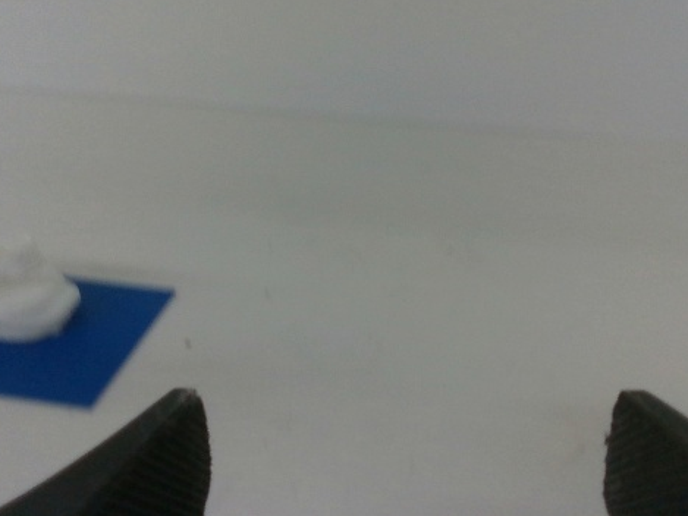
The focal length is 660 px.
distance from camera to the spot at pixel (495, 283) (centimetres):
41.7
the spot at pixel (430, 340) depth value (centimetres):
37.4
farther object (the spot at pixel (301, 223) | the spot at pixel (376, 41)):
spot at pixel (376, 41)
depth of the spot at pixel (415, 433) (centimetres):
32.3
the spot at pixel (546, 358) camera range (centimetres):
36.5
